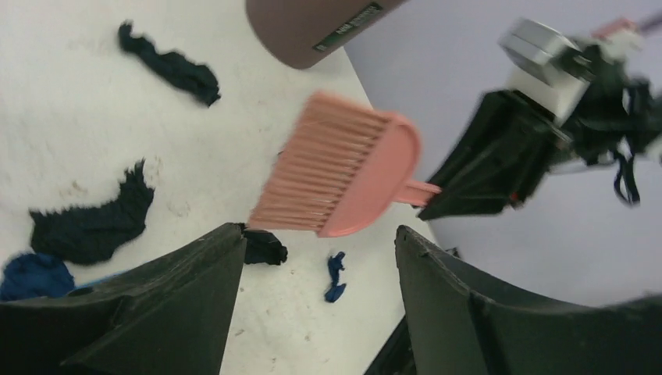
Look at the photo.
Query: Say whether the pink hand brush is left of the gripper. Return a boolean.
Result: false
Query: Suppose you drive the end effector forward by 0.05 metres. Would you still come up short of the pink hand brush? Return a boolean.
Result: true
